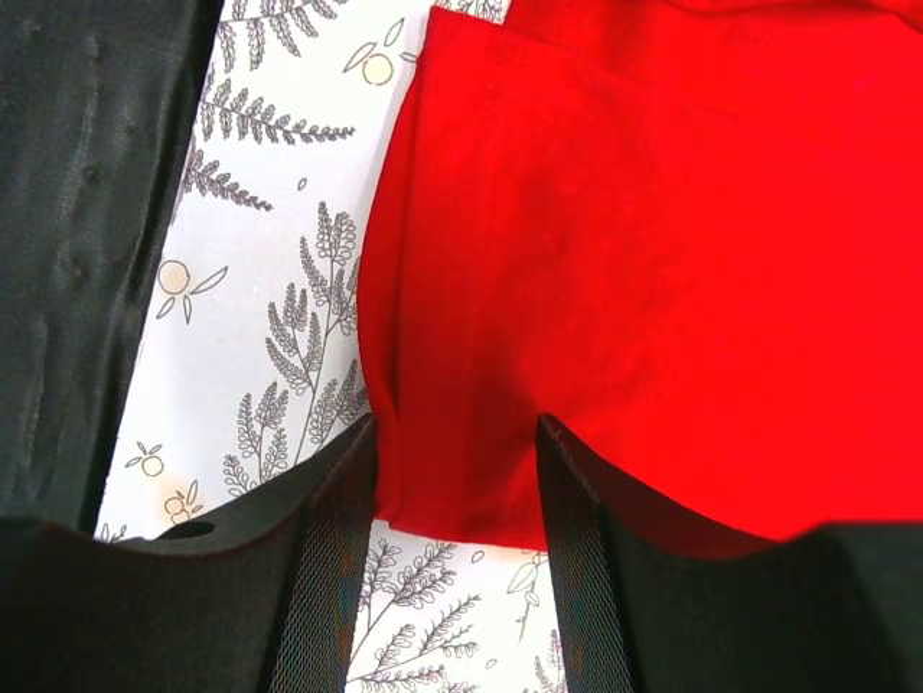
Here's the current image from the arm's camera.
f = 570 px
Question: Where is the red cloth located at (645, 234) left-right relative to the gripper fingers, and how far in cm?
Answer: Centering the tool tip on the red cloth located at (645, 234) calls for a sideways translation of 4.9 cm right.

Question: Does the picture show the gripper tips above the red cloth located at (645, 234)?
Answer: No.

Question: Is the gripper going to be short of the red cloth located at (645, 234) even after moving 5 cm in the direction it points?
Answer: no

